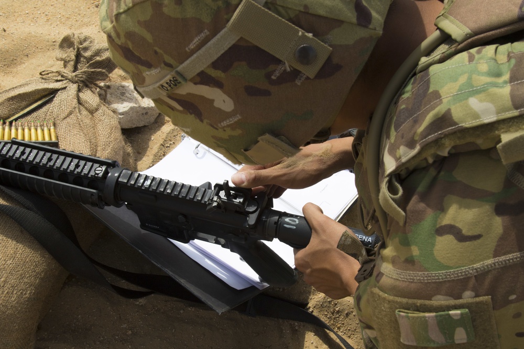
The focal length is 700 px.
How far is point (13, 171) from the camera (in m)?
0.870
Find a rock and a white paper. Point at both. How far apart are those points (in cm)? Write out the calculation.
Rock: pixel (129, 105), depth ≈ 111.9 cm
White paper: pixel (219, 171), depth ≈ 104.9 cm
Difference in the image plane ≈ 18.5 cm
Depth difference = 111.9 − 104.9 = 7.0 cm
Straight-line distance = √(difference in the image plane² + depth difference²) = √(18.5² + 7.0²) = 19.8 cm
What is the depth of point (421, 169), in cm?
63.1
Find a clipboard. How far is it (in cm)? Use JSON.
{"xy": [199, 268], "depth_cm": 91.6}
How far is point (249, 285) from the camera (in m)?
0.912
